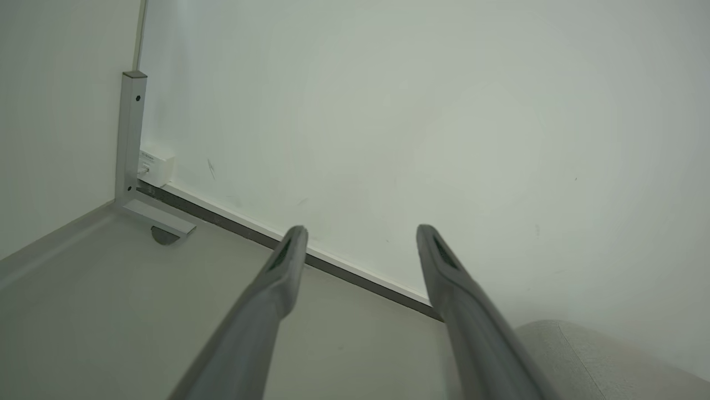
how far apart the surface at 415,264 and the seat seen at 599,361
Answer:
46.6 cm
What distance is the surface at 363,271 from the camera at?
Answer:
85.8 cm
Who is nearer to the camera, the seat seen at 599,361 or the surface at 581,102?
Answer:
The seat seen at 599,361
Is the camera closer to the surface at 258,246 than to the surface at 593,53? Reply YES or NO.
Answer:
NO
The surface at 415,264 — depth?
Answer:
84.3 cm
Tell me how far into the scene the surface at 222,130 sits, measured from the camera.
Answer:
69.5 cm
